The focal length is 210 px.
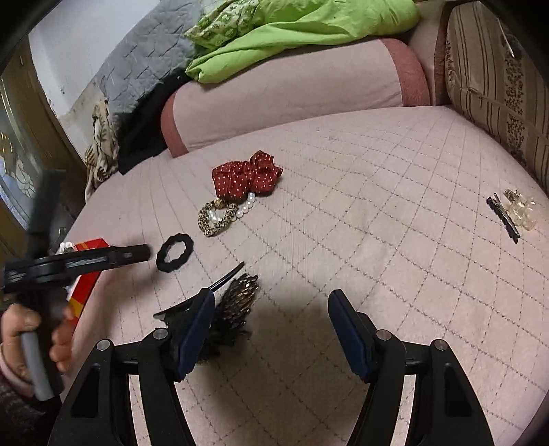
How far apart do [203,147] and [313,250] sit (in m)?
0.466

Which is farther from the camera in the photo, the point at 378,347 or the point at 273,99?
the point at 273,99

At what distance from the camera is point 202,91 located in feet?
1.514

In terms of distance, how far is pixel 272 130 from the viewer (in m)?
0.429

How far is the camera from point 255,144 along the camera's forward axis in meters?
0.392

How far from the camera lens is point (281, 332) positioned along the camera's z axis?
147mm

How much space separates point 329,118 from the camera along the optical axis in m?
0.392

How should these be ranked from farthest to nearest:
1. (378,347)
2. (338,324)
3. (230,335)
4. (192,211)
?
1. (192,211)
2. (230,335)
3. (338,324)
4. (378,347)

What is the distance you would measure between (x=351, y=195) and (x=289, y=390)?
198 millimetres

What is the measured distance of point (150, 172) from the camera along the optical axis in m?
0.555

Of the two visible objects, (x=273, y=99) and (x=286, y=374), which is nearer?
(x=286, y=374)

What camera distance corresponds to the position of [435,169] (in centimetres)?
19.9

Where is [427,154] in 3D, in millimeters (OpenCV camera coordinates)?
(221, -117, 221)

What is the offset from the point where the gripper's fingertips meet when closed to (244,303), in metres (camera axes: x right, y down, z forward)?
(-0.024, 0.019, 0.041)

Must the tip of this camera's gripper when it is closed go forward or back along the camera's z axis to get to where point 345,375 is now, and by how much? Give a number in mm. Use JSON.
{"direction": "back", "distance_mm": 19}

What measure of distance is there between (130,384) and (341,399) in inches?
7.61

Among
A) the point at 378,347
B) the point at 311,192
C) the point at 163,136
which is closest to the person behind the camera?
the point at 378,347

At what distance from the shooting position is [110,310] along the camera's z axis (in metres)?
0.215

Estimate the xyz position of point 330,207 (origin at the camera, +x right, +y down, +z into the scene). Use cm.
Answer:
(6.3, -3.2, 21.7)

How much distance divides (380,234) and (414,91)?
0.475 meters

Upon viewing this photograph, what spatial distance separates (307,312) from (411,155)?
25.3 centimetres

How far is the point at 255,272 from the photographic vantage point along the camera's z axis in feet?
0.636

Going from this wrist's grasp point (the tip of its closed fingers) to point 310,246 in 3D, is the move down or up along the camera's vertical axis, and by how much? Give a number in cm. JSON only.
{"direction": "up", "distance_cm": 2.8}

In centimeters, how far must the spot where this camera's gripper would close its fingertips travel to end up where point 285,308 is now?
3.8

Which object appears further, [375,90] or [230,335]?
[375,90]

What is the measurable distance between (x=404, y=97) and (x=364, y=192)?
0.400 metres

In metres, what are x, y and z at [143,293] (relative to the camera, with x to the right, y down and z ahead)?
(-0.158, 0.070, 0.220)
